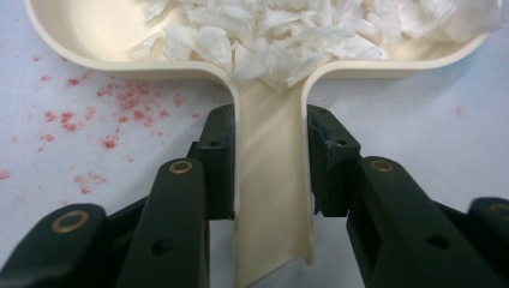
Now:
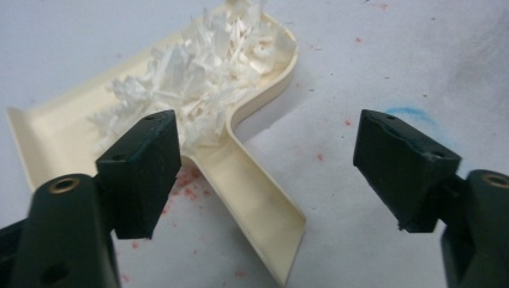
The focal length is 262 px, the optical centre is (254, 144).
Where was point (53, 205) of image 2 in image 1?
on the gripper
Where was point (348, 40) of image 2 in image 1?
out of view
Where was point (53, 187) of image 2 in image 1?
on the gripper
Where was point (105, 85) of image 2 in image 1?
out of view
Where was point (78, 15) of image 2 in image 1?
out of view
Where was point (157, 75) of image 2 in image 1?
out of view
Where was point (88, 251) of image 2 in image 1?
on the gripper
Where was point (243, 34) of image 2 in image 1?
out of view
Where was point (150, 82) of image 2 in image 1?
out of view
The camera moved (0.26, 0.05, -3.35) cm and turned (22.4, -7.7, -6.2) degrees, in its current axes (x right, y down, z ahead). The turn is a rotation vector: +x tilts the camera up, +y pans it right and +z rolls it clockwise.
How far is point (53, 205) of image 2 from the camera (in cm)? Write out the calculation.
Same point in image 1: it moves with the camera, so can't triangulate
Estimated depth: about 6.3 cm
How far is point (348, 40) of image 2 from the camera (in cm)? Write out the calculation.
Same point in image 1: out of view, so can't triangulate
Estimated depth: about 19.0 cm
